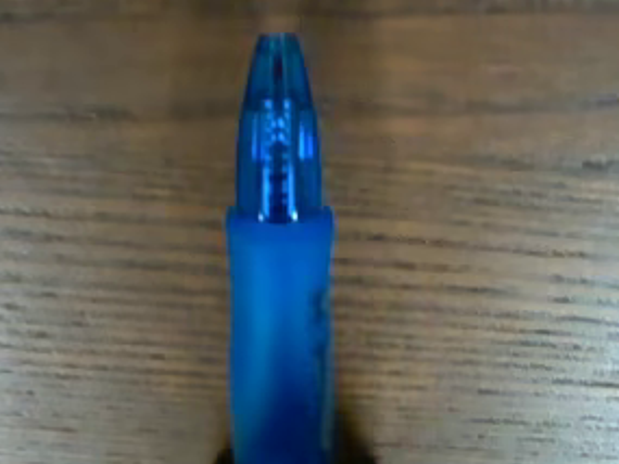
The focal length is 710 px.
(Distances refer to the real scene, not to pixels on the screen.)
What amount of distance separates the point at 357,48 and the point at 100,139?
29 millimetres

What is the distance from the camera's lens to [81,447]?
9.5 centimetres

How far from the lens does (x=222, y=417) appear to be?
92mm

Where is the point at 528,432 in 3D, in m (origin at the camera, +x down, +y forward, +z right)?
(0.026, 0.092, 0.029)

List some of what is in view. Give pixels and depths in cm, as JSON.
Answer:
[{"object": "blue pen", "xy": [281, 328], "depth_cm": 7.4}]

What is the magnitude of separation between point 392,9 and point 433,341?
4.0 centimetres

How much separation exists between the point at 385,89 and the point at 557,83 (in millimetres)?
18

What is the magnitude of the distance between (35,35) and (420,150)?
4.2cm

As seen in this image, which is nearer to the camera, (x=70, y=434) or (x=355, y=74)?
(x=355, y=74)

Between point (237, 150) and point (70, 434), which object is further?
point (70, 434)

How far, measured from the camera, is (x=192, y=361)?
8.9 cm

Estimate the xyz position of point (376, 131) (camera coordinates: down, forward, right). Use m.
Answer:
(-0.011, 0.076, 0.007)

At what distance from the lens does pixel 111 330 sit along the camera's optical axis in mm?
87

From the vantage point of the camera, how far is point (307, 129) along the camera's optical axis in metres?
0.070

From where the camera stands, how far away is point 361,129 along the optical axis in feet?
0.248

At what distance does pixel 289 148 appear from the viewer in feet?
0.226

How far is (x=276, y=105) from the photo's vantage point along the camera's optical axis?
0.224ft
